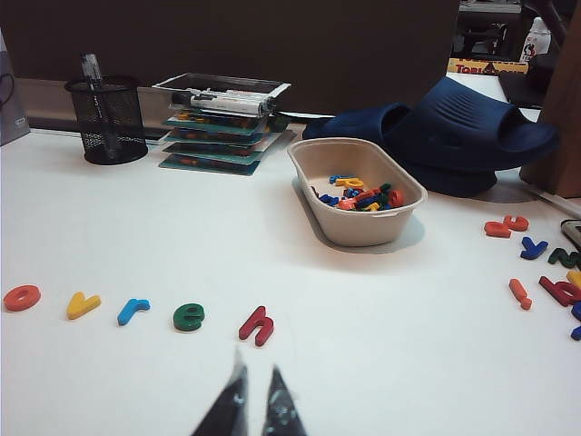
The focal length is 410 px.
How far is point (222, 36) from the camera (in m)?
0.659
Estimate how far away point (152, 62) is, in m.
0.703
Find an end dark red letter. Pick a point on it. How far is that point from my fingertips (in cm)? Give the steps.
Where the fingertips would meet: at (257, 377), depth ≈ 9.6 cm
End dark red letter: at (257, 325), depth ≈ 30.9 cm
Forward = object depth - fingertip depth = 30.9 - 9.6 = 21.3 cm
Right of the fingertips ≈ -2.0 cm
Down from the fingertips ≈ 4.4 cm
Straight-line distance = sqrt(forward^2 + right^2 + down^2) = sqrt(21.3^2 + (-2.0)^2 + 4.4^2) = 21.8 cm
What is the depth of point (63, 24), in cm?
69.7
